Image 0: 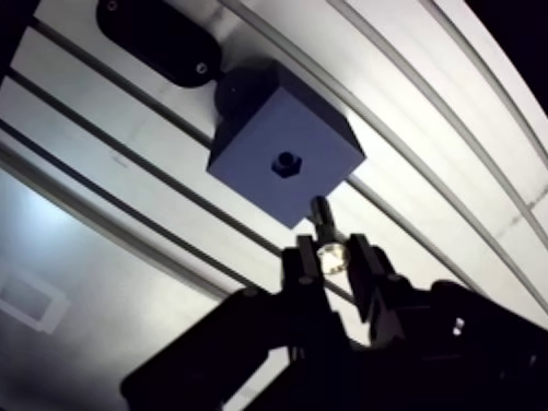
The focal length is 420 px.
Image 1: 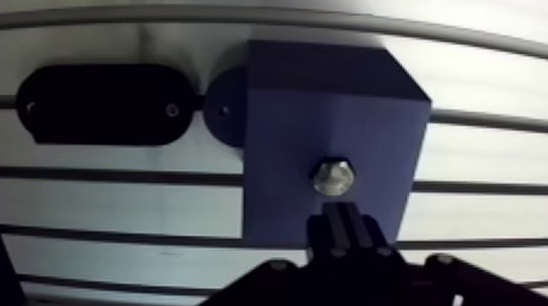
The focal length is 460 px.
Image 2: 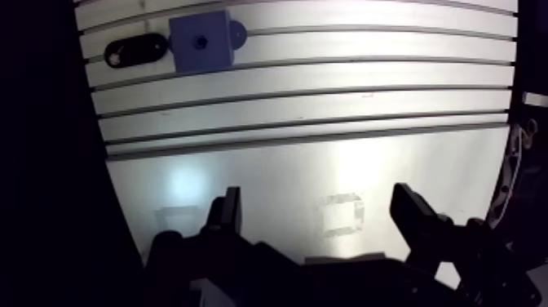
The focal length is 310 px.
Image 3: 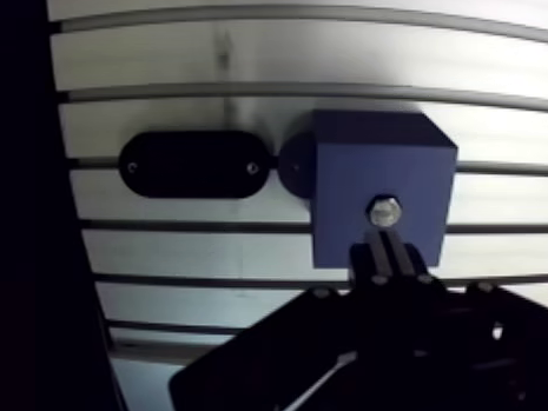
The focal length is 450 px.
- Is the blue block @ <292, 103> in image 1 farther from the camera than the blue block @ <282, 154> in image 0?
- no
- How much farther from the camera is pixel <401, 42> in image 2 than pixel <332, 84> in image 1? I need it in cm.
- 25.9 centimeters
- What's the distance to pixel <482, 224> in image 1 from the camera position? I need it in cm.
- 30.4 centimeters
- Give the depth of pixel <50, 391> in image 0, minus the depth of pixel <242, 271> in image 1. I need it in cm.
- 21.4 centimeters
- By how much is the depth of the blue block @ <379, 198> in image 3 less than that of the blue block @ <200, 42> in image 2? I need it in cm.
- 15.1 centimeters
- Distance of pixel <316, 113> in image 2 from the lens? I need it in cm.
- 49.5 centimeters
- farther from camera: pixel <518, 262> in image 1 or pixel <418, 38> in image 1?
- pixel <518, 262> in image 1
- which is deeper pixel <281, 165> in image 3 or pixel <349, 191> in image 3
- pixel <281, 165> in image 3
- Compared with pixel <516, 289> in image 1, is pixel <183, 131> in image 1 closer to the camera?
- no
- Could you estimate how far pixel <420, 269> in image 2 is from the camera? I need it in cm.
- 8.6 centimeters
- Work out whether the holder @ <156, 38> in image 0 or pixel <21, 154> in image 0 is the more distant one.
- pixel <21, 154> in image 0
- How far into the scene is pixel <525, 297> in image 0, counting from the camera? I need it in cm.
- 45.5 centimeters
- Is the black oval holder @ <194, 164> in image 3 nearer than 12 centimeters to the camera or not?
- no
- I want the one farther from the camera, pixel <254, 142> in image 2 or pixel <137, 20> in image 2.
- pixel <254, 142> in image 2
